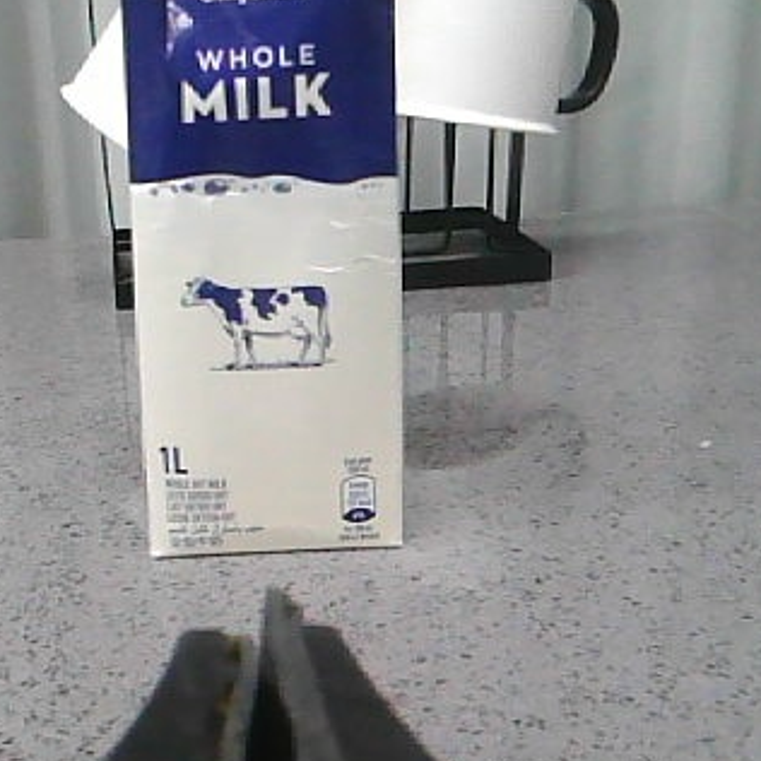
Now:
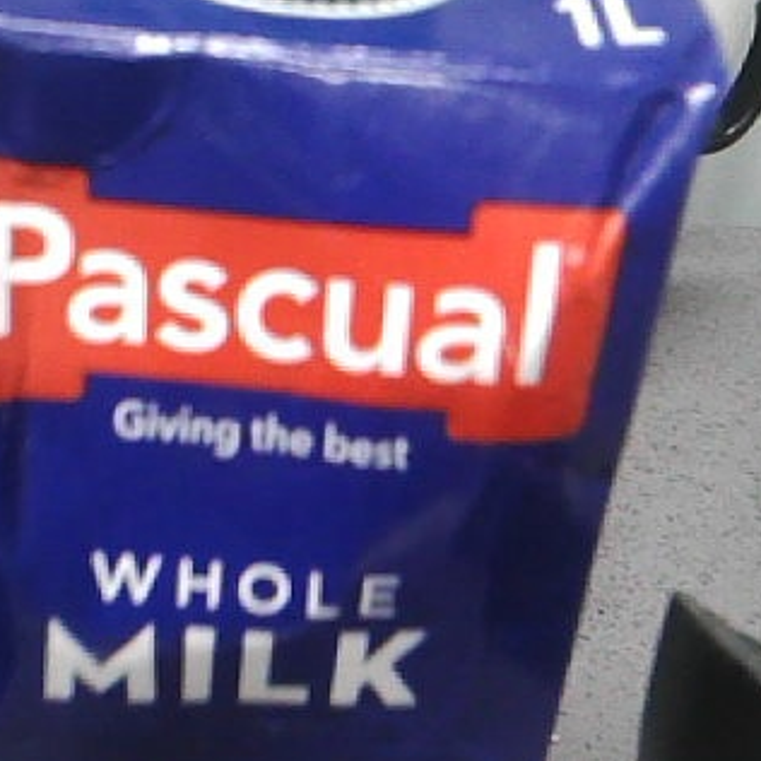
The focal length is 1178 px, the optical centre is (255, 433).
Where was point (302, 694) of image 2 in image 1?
[284, 112]
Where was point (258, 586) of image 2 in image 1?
[260, 55]
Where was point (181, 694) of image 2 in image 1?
[237, 116]
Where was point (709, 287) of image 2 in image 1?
[614, 236]
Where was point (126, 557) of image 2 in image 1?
[209, 51]
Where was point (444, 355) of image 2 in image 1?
out of view
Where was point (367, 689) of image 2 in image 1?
[310, 106]
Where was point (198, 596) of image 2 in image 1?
[238, 63]
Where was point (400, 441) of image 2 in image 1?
out of view
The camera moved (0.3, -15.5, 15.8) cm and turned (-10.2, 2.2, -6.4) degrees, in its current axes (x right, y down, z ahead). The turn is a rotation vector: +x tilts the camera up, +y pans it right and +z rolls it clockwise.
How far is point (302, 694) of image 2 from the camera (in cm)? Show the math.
Same point in image 1: (284, 112)
Lens distortion: small
Without the rotation = (284, 112) rotated by (10.2, -2.2, 6.4) degrees = (289, -123)
Disparity in y = -123 - 694 = -817 px
Pixels from centre = -123 - 433 = -556 px
Depth = (focal length * move down - pixels from centre * move ahead) / disparity = (1178 * (-15.5) - (-556) * 15.8) / (-817) = (-18259 - (-8784.8)) / (-817) = -9474.2 / (-817) = 11.6 cm
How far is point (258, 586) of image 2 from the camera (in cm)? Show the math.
Same point in image 1: (260, 55)
Lens distortion: small
Without the rotation = (260, 55) rotated by (10.2, -2.2, 6.4) degrees = (271, -192)
Disparity in y = -192 - 586 = -778 px
Pixels from centre = -192 - 433 = -625 px
Depth = (focal length * move down - pixels from centre * move ahead) / disparity = (1178 * (-15.5) - (-625) * 15.8) / (-778) = (-18259 - (-9875)) / (-778) = -8384 / (-778) = 10.8 cm
